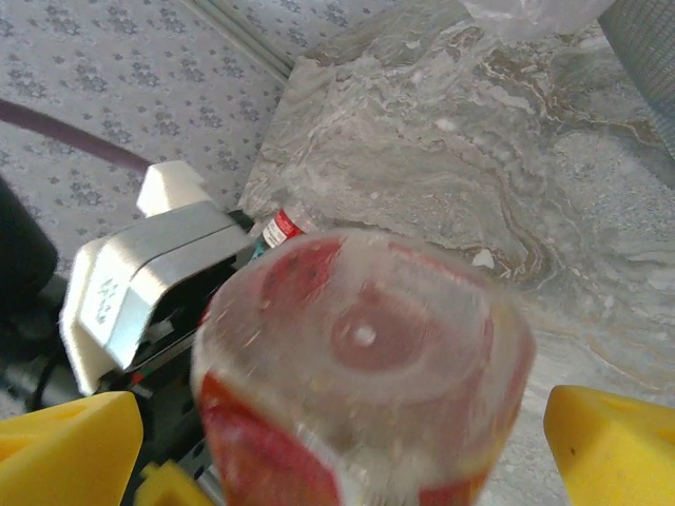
the surface at (374, 478) to the surface at (136, 144) dist = 765mm
the surface at (441, 307) distance to camera = 92mm
nearest to cam (the surface at (136, 144)|the surface at (581, 91)) = the surface at (581, 91)
